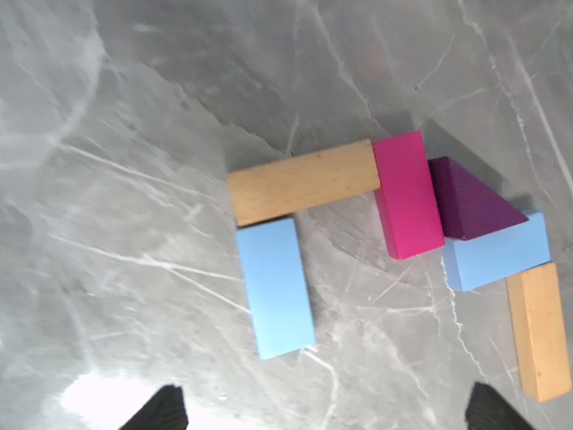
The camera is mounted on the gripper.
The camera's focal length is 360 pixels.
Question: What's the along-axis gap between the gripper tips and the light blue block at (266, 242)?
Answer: about 8.4 cm

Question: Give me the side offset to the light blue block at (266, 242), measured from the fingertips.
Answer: left 3.3 cm

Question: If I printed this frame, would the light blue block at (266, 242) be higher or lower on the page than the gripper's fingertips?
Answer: higher

